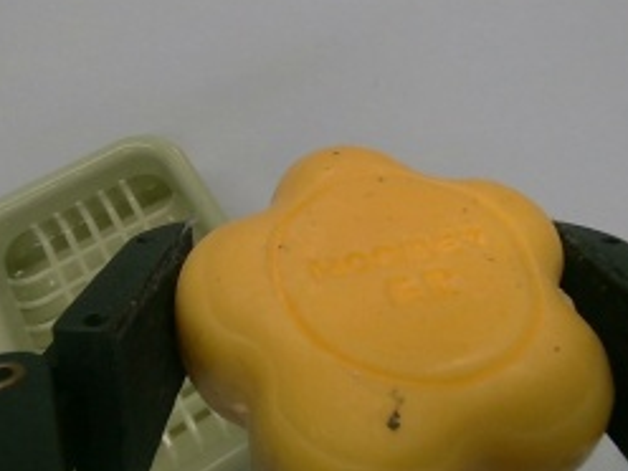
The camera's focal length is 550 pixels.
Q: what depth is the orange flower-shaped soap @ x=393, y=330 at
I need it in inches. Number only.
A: 2.7
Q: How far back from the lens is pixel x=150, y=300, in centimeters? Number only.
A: 7.4
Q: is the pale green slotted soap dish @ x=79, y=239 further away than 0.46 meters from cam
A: no
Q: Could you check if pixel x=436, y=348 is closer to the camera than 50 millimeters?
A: no
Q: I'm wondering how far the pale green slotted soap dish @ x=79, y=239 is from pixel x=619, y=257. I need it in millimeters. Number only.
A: 182
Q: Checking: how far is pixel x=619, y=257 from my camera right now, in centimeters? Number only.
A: 8.1
